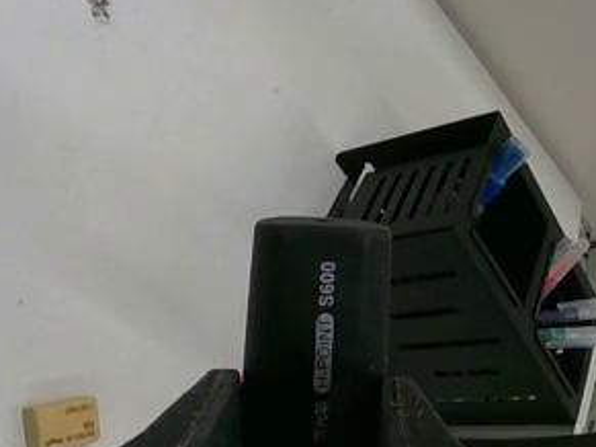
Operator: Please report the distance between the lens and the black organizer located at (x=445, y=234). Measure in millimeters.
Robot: 439 millimeters
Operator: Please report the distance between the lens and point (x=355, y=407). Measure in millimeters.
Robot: 136 millimeters
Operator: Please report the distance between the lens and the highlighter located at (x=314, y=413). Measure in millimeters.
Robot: 135 millimeters
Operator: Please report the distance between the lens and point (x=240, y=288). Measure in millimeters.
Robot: 483 millimeters
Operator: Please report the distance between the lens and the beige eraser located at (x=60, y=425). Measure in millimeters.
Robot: 364 millimeters
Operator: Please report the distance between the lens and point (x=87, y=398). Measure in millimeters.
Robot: 378 millimeters
